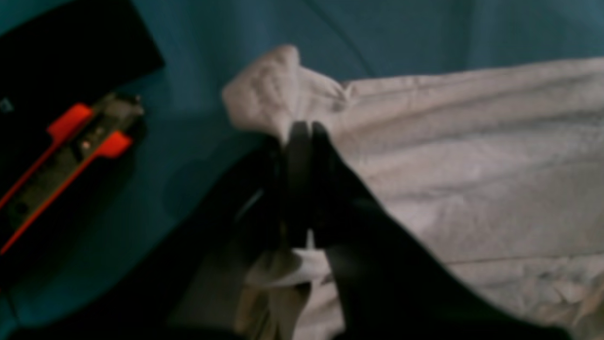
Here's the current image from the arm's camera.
From the lens, the spot at pixel (x=213, y=35) is about 15 centimetres away.
The picture puts the teal table cloth at (x=204, y=20) at a depth of 15 centimetres.
Between the teal table cloth at (x=204, y=20) and the spot at pixel (x=565, y=39), the distance is 22 centimetres.
From the camera's viewpoint, the closer of the spot at pixel (x=131, y=81) and the spot at pixel (x=565, y=39) is the spot at pixel (x=131, y=81).
Looking through the camera, the spot at pixel (x=20, y=177) is about 14 centimetres away.
The camera sees the spot at pixel (x=499, y=31) at a depth of 18 centimetres.
